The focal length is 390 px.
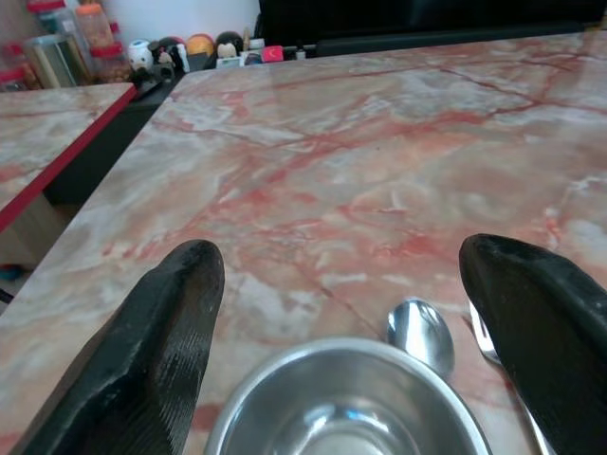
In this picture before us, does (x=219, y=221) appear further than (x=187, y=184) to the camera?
No

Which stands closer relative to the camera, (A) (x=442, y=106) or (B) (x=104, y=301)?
(B) (x=104, y=301)

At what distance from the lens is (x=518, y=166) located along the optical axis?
15.43 inches

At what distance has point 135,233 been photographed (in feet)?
1.212

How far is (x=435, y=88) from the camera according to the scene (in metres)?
0.584

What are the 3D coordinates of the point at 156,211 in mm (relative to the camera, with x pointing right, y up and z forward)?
(-153, 13, 395)

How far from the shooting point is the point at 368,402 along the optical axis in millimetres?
208

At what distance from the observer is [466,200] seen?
1.169ft

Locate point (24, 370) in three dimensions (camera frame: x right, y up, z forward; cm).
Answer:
(-19.1, -9.9, 26.2)

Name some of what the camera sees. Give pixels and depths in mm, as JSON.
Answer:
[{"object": "bowl", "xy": [346, 403], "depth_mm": 210}, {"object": "spoon", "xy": [421, 332], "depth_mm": 229}]

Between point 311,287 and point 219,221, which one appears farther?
point 219,221

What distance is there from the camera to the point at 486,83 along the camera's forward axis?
57.8 cm

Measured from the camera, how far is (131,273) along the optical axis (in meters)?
0.326

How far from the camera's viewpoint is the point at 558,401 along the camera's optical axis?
0.069 metres

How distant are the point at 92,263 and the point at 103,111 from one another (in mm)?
429

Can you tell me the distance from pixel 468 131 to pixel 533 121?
8.2cm

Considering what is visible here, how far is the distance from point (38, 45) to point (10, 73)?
0.127 meters

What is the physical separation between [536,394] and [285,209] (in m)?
0.310
